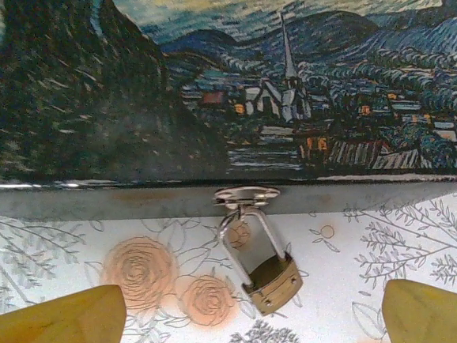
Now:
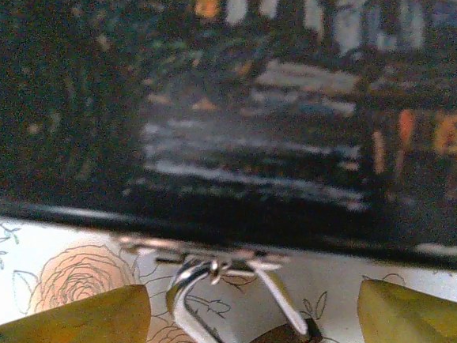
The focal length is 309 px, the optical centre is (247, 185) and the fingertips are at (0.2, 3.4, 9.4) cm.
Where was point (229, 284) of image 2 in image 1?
[232, 247]
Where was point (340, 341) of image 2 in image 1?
[303, 269]
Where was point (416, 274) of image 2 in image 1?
[339, 222]
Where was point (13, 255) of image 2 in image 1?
[83, 252]
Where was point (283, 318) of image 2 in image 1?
[270, 250]
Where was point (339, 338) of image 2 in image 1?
[302, 268]
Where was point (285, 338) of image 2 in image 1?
[272, 263]
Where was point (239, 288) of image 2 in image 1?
[238, 249]
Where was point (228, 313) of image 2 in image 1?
[233, 264]
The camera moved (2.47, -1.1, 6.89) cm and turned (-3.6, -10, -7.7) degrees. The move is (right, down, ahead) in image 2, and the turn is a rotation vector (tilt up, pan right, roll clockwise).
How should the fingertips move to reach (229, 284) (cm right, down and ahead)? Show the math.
In image 1: (232, 247)
Lens distortion: small
With the camera's turn undone = (232, 247) rotated by (3.6, 10, 7.7) degrees = (279, 228)
Parallax in y = 228 - 284 = -56 px
Pixels from centre = 228 - 185 = 43 px
Depth = (focal length * move down - pixels from centre * move ahead) / parallax = (309 * (-1.1) - 43 * 6.89) / (-56) = (-339.9 - 296.27) / (-56) = -636.17 / (-56) = 11.4 cm
Right of the camera = (x - centre x) * depth / focal length = (229 - 247) * 11.4 / 309 = -0.7 cm
Down from the camera = (y - centre y) * depth / focal length = (284 - 185) * 11.4 / 309 = 3.7 cm
Offset = (right, down, depth) - fingertips = (-0.7, 3.7, 11.4) - (0.2, 3.4, 9.4) = (-0.9, 0.3, 2.0) cm
Would closing now pinch that exact spot? no
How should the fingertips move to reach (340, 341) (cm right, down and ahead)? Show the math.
In image 1: (303, 269)
Lens distortion: small
With the camera's turn undone = (303, 269) rotated by (3.6, 10, 7.7) degrees = (348, 262)
Parallax in y = 262 - 341 = -79 px
Pixels from centre = 262 - 185 = 77 px
Depth = (focal length * move down - pixels from centre * move ahead) / parallax = (309 * (-1.1) - 77 * 6.89) / (-79) = (-339.9 - 530.53) / (-79) = -870.43 / (-79) = 11.0 cm
Right of the camera = (x - centre x) * depth / focal length = (340 - 247) * 11.0 / 309 = 3.3 cm
Down from the camera = (y - centre y) * depth / focal length = (341 - 185) * 11.0 / 309 = 5.6 cm
Offset = (right, down, depth) - fingertips = (3.3, 5.6, 11.0) - (0.2, 3.4, 9.4) = (3.1, 2.2, 1.6) cm
Would closing now pinch that exact spot? no
